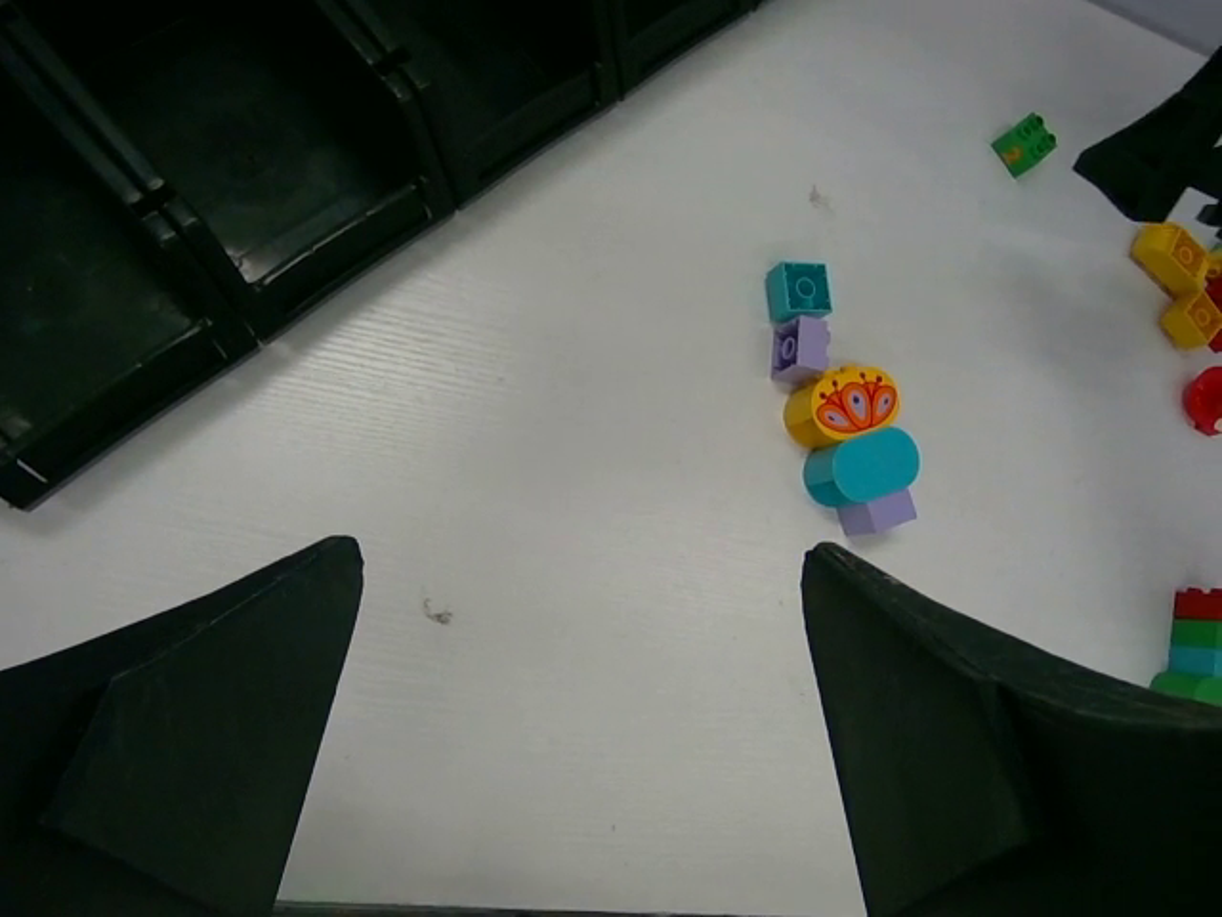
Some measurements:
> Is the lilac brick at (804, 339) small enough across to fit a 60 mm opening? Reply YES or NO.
YES.
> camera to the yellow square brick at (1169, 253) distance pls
555 mm.
